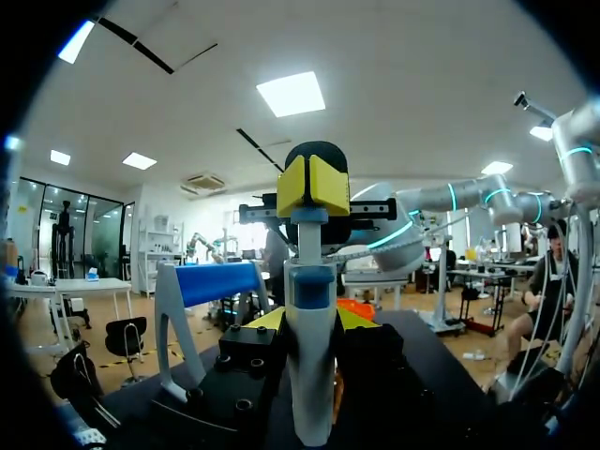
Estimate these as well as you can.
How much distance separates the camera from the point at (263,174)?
The depth is 387.7cm.
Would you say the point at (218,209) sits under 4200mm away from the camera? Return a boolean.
False
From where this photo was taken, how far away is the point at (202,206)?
About 533.9cm.
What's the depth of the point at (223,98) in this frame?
161.5cm or so.
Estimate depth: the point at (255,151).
It's 289.0cm away.
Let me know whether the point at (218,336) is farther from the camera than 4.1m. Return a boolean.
False
